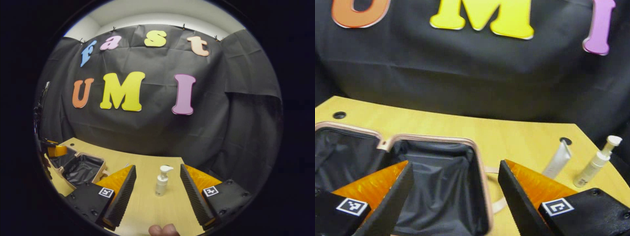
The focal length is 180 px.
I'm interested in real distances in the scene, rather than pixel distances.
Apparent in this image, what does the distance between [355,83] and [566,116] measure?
865 mm

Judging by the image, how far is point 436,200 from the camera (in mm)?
303

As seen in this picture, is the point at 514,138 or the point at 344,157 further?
the point at 514,138

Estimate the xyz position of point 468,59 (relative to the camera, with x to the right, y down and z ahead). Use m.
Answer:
(-0.012, -0.207, 0.523)

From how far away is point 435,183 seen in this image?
34.4cm

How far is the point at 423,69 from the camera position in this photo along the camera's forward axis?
54.0cm

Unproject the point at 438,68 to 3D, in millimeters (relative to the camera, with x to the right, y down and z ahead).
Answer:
(-108, -180, 538)

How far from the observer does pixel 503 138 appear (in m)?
0.552

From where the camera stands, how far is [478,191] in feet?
0.984

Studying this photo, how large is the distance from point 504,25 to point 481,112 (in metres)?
0.354

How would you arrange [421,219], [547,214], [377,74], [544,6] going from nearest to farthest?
[547,214] → [421,219] → [544,6] → [377,74]

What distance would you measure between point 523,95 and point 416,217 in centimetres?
52.7

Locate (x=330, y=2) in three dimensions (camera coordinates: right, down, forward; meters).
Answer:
(-0.559, -0.488, 0.372)

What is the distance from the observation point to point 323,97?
594 mm

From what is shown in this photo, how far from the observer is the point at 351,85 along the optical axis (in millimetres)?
565

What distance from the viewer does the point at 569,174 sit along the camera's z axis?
417 millimetres

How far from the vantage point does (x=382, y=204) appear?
79 mm

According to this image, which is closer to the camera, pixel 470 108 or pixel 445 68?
pixel 445 68

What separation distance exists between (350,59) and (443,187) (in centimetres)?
58.1

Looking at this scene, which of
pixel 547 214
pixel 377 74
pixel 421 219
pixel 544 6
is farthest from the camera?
pixel 377 74

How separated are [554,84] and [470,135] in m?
0.361

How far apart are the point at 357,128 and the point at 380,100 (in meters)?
0.276

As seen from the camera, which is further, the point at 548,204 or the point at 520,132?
the point at 520,132
